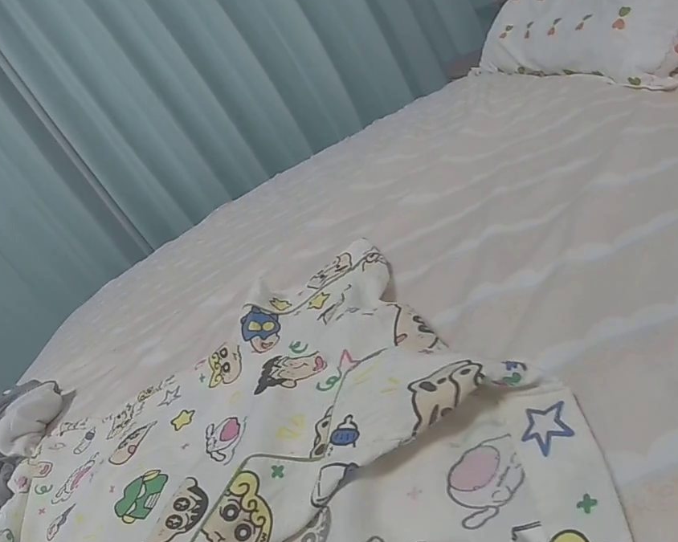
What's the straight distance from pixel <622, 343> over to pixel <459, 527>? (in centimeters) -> 12.8 cm
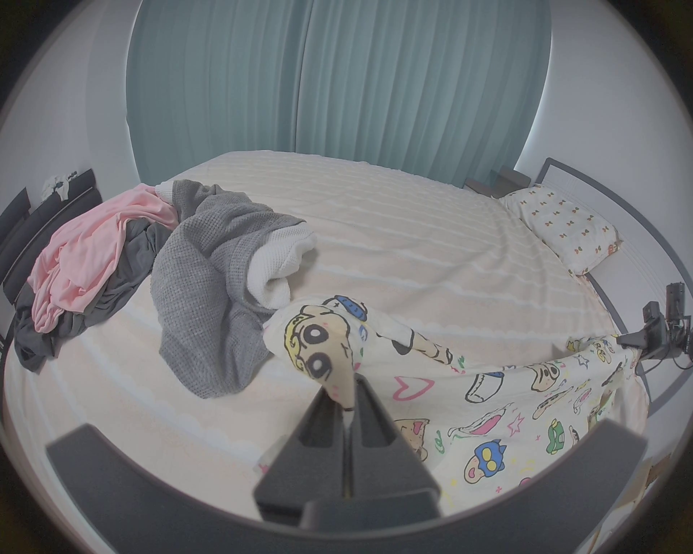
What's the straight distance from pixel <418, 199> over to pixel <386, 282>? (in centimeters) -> 45.5 cm
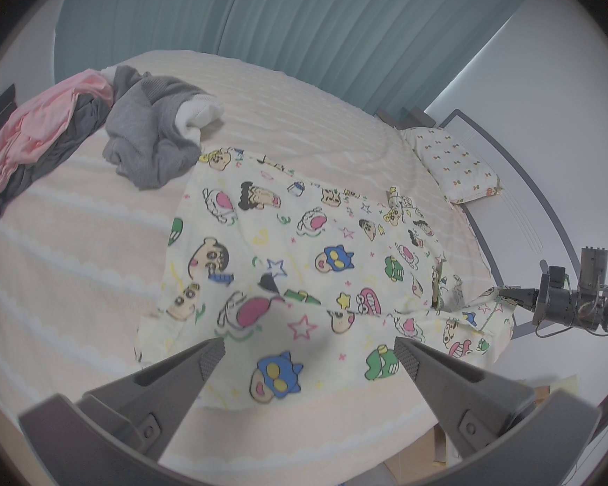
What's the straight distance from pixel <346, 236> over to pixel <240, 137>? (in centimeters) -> 27.5 cm
